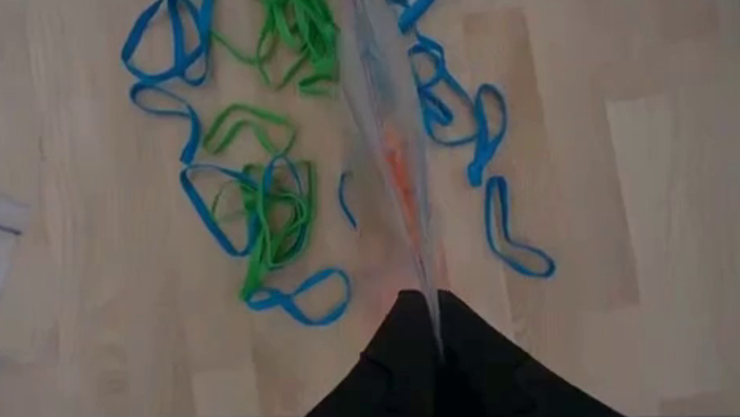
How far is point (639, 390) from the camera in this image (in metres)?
0.322

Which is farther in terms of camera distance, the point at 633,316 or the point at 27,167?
the point at 27,167

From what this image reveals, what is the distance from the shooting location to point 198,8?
1.184 feet

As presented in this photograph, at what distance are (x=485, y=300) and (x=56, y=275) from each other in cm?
28.9

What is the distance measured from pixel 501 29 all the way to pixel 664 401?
269mm

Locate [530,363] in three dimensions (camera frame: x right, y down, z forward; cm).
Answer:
(2.3, 2.2, 7.2)

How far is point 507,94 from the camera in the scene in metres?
0.345

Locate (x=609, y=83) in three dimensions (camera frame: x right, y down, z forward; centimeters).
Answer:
(16.2, -8.5, 34.2)

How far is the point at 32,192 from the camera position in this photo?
356mm

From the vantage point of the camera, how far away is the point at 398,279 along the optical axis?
0.337m

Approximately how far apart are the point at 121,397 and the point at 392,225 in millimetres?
213

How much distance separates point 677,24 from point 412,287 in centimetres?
25.4

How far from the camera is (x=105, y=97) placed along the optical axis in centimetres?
36.0

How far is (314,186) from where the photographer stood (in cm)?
34.6

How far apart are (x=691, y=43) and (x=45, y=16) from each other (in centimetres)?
44.7

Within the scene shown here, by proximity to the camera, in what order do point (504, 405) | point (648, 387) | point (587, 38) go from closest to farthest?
point (504, 405) → point (648, 387) → point (587, 38)

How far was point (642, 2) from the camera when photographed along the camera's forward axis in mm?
345

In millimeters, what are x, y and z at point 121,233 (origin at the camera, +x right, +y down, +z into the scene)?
(-168, 17, 350)

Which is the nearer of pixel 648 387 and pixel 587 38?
pixel 648 387

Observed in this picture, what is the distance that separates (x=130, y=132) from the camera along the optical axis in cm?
35.6

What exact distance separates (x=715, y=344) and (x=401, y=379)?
34.5cm

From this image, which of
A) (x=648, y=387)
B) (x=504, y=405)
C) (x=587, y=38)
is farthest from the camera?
(x=587, y=38)

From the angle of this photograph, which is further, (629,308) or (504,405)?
(629,308)
